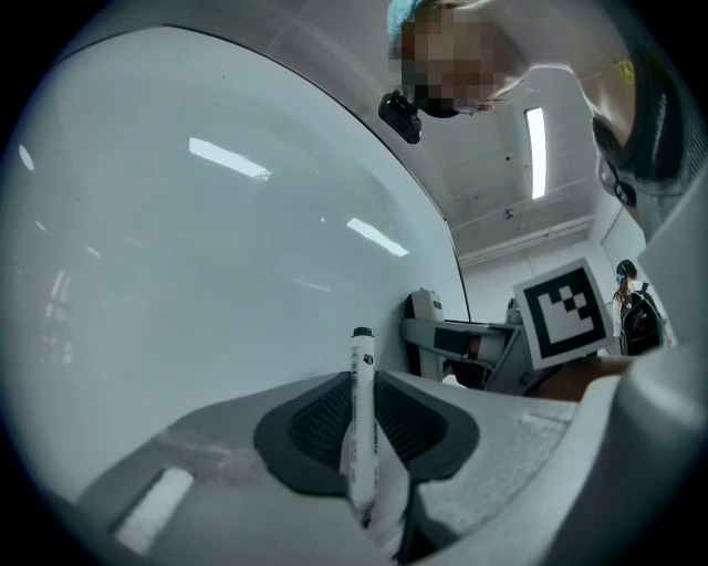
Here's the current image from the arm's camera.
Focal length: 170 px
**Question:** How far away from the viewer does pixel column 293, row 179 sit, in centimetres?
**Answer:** Roughly 13.3 centimetres.

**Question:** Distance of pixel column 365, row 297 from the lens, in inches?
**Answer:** Depth: 6.5 inches.

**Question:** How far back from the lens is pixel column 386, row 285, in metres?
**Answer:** Somewhere near 0.196 metres.

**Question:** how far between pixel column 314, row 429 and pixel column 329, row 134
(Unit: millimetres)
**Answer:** I'd say 316 millimetres.

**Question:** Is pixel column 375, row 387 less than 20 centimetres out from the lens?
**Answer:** Yes.

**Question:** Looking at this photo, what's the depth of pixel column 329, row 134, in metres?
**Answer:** Estimated at 0.192 metres.

